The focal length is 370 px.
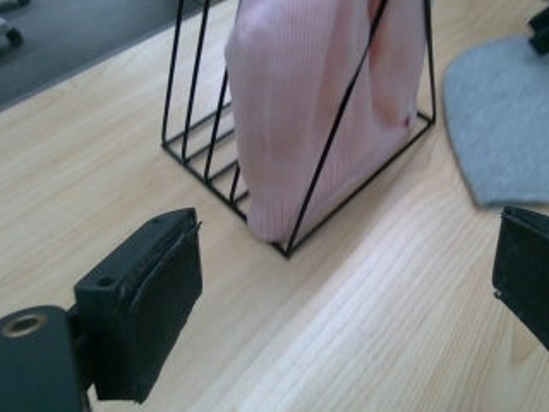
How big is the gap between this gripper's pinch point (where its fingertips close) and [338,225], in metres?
0.17

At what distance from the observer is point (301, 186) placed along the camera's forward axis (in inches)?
8.88

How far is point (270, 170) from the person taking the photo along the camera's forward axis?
21.4 centimetres

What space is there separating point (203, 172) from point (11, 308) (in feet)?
0.52

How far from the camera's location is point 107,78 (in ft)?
1.33

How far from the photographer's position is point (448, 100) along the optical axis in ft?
1.11

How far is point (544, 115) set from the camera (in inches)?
12.68

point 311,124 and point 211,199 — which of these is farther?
point 211,199

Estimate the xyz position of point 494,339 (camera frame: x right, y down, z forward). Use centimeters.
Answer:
(13.7, 8.3, 21.9)

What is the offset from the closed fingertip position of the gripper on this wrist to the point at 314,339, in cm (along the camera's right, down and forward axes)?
(0.6, 7.5, 11.8)

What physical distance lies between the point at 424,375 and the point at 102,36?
5.714 ft

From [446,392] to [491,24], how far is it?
16.64 inches

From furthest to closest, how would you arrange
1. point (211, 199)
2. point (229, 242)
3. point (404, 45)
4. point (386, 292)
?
point (211, 199) > point (229, 242) > point (386, 292) > point (404, 45)

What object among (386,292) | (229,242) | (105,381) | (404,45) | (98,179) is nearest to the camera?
(105,381)

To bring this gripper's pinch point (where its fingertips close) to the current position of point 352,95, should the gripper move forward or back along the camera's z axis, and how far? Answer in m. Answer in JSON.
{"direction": "forward", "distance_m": 0.099}

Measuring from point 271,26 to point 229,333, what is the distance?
0.18 metres

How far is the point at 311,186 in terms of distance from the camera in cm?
22.8

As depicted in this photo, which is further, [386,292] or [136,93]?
[136,93]

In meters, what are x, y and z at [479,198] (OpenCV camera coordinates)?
(0.157, -0.006, 0.271)

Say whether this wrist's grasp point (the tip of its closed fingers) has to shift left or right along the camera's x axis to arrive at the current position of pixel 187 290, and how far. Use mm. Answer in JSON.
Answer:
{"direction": "left", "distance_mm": 40}

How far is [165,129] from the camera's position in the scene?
1.080ft

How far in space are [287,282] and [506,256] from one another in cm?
17.9

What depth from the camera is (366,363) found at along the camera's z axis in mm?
219

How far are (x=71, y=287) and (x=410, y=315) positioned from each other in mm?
229

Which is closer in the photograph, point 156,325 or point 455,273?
point 156,325

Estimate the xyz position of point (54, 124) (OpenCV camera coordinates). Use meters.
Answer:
(-0.206, -0.077, 0.369)

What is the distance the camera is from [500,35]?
1.345 feet
